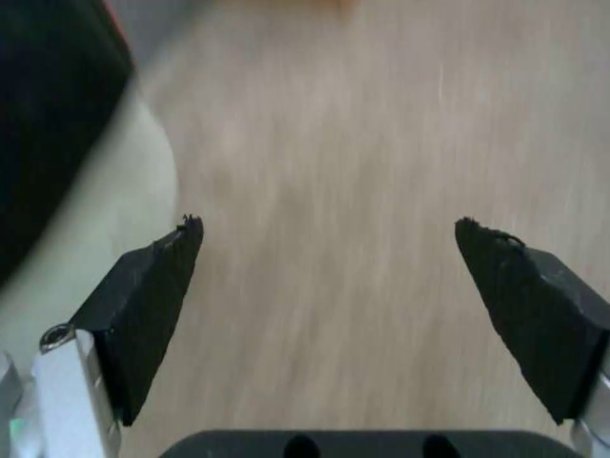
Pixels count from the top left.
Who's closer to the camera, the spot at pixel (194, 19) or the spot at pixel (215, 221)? the spot at pixel (215, 221)
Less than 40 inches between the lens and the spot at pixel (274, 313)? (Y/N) Y
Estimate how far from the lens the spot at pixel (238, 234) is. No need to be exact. 19 inches
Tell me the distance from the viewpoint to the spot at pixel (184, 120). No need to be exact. 24 inches
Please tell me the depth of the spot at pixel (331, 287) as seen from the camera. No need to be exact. 16 inches
